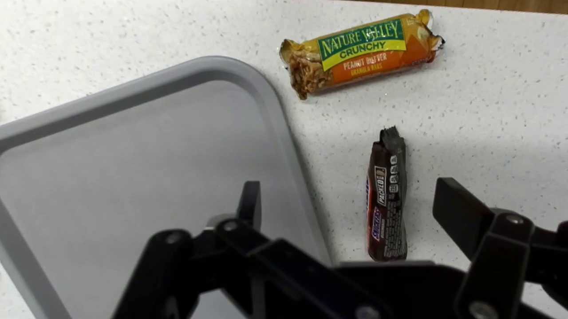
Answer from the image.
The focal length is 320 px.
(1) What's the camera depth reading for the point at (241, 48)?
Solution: 279 millimeters
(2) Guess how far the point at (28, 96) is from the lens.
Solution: 290 millimeters
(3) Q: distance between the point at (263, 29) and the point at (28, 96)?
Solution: 219 millimeters
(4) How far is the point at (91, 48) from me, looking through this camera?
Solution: 279 millimeters
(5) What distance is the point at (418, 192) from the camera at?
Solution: 313 millimeters
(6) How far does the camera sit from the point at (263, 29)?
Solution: 275 millimeters
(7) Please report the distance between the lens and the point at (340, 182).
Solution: 311 millimeters
